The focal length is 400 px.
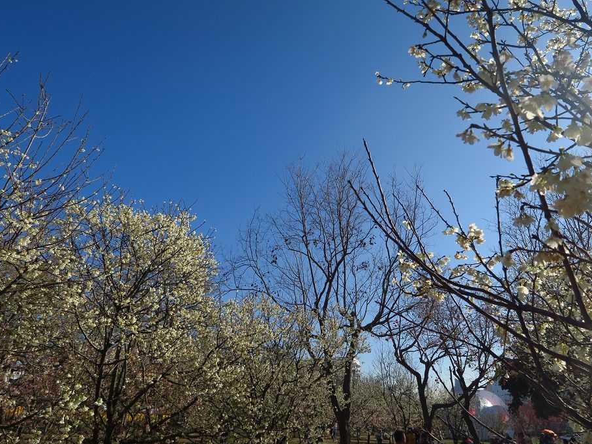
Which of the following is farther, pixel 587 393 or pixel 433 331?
pixel 587 393

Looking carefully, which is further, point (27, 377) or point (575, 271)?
point (27, 377)

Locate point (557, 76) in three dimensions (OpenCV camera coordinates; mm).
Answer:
(1307, -725, 1975)

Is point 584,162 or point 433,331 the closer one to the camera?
point 584,162

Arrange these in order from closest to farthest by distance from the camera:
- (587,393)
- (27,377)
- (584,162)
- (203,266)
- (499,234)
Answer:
(584,162) → (499,234) → (587,393) → (27,377) → (203,266)

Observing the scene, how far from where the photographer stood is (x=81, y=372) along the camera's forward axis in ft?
19.5

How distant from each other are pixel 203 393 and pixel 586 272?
5.75m

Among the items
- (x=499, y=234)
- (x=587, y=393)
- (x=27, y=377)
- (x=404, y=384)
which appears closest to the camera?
(x=499, y=234)

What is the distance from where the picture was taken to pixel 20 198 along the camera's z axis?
446 centimetres

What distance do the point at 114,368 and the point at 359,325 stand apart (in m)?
5.96

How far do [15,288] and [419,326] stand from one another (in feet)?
16.4

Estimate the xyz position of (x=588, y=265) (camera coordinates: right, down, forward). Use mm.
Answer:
(1767, 264, 2390)

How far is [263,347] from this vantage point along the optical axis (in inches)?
341

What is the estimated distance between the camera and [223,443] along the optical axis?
6.65m

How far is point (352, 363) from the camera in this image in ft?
32.8

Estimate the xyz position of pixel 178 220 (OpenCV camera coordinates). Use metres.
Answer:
(-2.28, -0.04, 7.69)

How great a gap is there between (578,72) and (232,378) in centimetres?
673

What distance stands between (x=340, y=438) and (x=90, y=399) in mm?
6900

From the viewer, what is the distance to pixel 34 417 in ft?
14.2

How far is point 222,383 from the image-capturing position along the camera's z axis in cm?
744

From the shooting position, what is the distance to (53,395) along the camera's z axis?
6453 millimetres

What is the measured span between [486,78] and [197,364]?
6.79 meters

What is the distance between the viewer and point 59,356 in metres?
6.21
